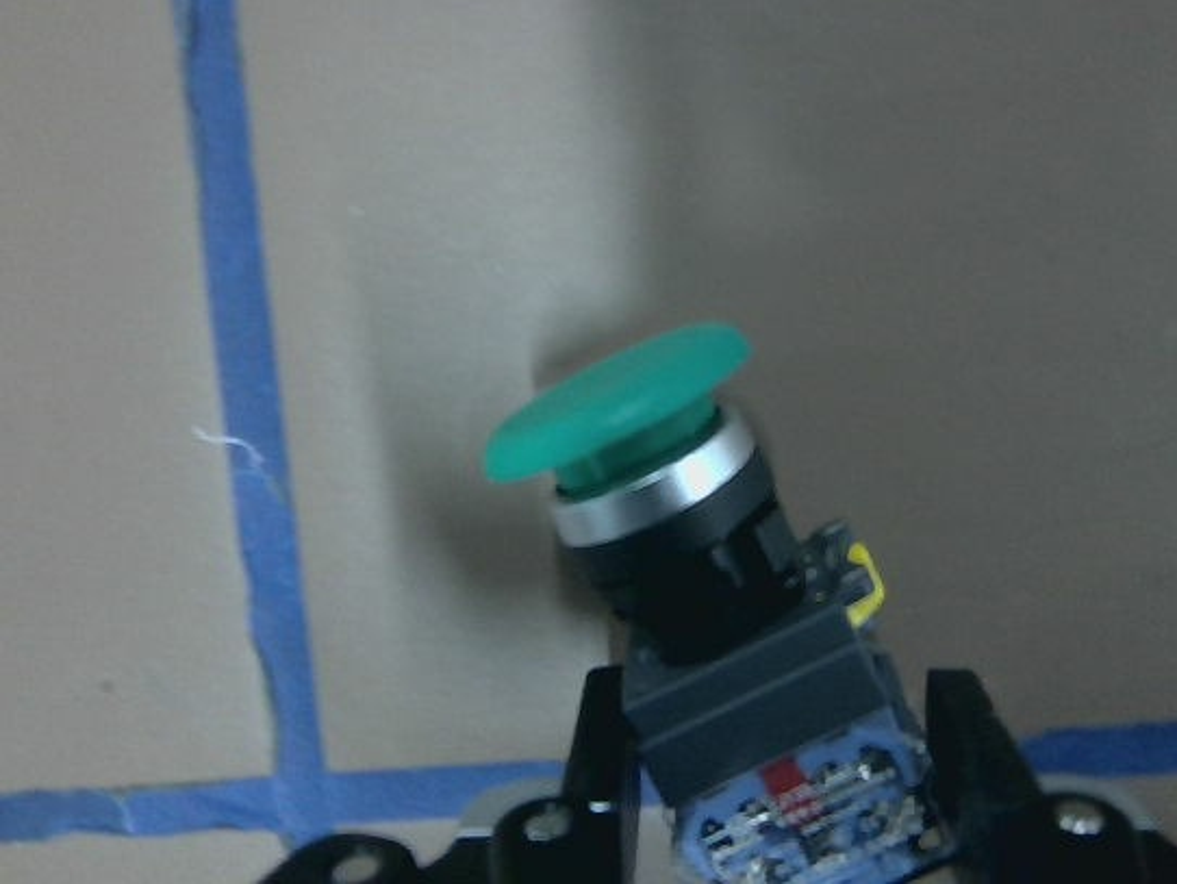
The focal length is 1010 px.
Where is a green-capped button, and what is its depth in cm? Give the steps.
Pixel: (639, 407)
Edges: (502, 482), (750, 350)
Size in the image = sqrt((750 - 502)^2 + (482 - 350)^2) = 281 px
Actual size ≈ 3.7 cm
Depth = focal length * actual size / size in the image = 1010 * 3.7 / 281 = 13.3 cm
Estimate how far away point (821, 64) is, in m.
0.154
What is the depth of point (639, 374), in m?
0.130
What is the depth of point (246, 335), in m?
0.164
